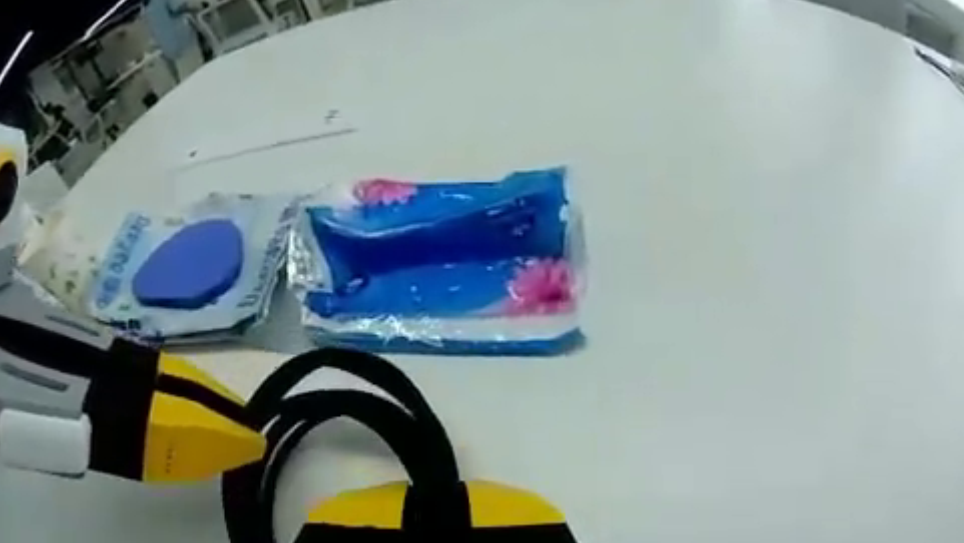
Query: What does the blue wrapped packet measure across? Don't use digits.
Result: Fourteen centimetres.
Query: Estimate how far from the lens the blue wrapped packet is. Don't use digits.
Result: Twenty centimetres.
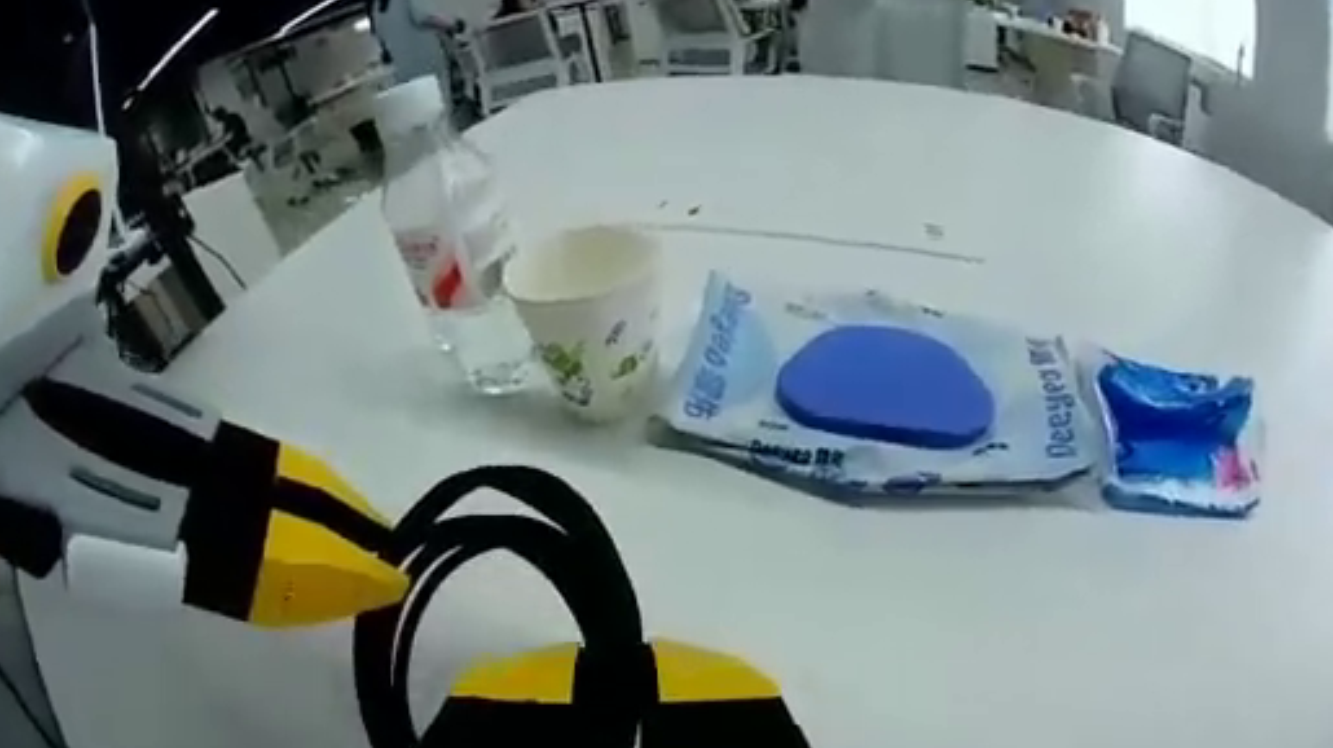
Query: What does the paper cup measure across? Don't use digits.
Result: Six centimetres.
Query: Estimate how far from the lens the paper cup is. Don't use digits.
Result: Twenty-three centimetres.
